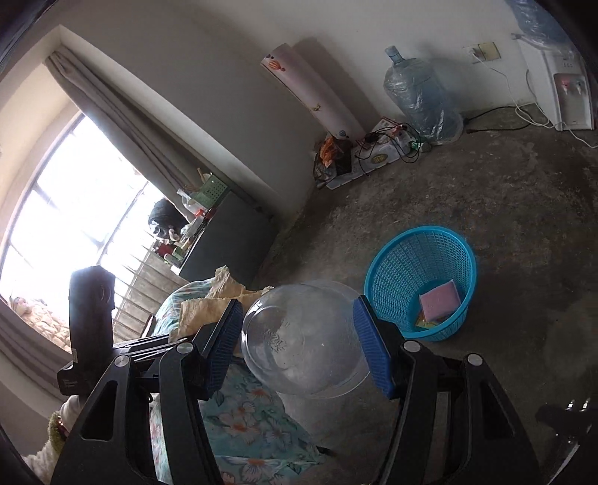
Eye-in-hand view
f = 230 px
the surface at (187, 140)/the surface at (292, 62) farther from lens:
the surface at (187, 140)
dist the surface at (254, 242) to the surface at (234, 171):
0.5 meters
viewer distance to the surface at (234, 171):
1.3 meters
